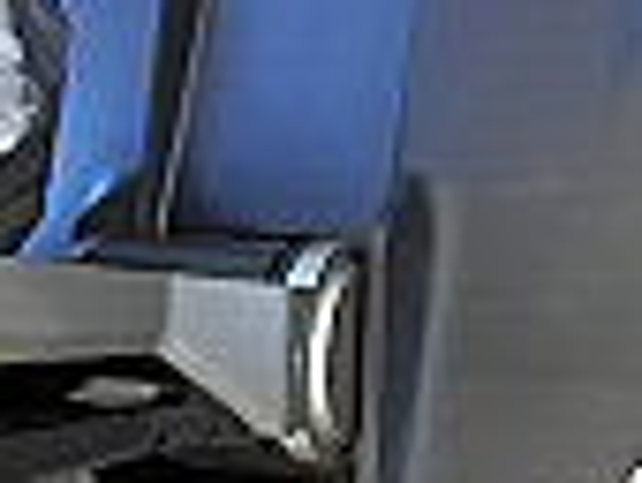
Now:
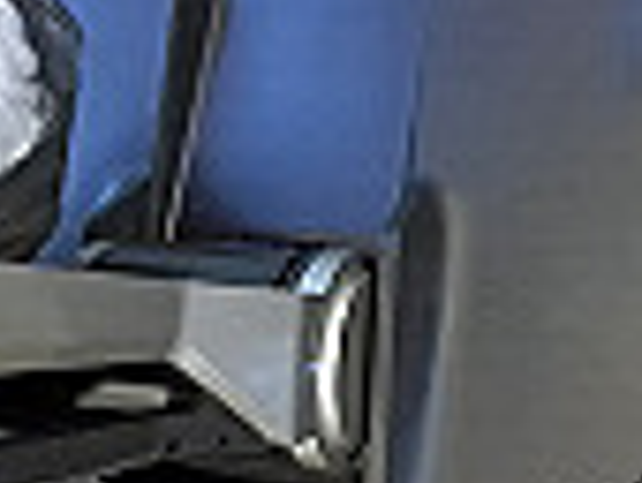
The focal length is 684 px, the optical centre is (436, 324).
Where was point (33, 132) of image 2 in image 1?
[18, 124]
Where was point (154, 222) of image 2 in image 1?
[146, 216]
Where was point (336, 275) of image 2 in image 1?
[325, 267]
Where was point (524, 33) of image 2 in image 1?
[510, 25]
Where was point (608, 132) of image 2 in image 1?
[594, 121]
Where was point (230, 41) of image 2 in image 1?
[219, 38]
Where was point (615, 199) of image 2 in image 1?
[602, 189]
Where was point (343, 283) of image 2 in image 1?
[332, 275]
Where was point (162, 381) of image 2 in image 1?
[150, 373]
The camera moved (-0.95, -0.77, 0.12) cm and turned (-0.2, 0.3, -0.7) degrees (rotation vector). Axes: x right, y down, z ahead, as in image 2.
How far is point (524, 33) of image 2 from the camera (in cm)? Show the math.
Match in image 1: (510, 25)
Lens distortion: small
With the camera's turn undone = (510, 25) rotated by (0.2, -0.3, 0.7) degrees = (510, 23)
Parallax in x = 510 - 524 = -14 px
Pixels from centre = 510 - 436 = 74 px
Depth = (focal length · move right - pixels from centre · move ahead) / parallax = (684 · (-0.95) - 74 · 0.12) / (-14) = (-649.8 - 8.88) / (-14) = -658.68 / (-14) = 47.0 cm
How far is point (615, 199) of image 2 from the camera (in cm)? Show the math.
Match in image 1: (602, 189)
Lens distortion: small
With the camera's turn undone = (602, 189) rotated by (0.2, -0.3, 0.7) degrees = (600, 189)
Parallax in x = 600 - 615 = -15 px
Pixels from centre = 600 - 436 = 164 px
Depth = (focal length · move right - pixels from centre · move ahead) / parallax = (684 · (-0.95) - 164 · 0.12) / (-15) = (-649.8 - 19.68) / (-15) = -669.48 / (-15) = 44.6 cm
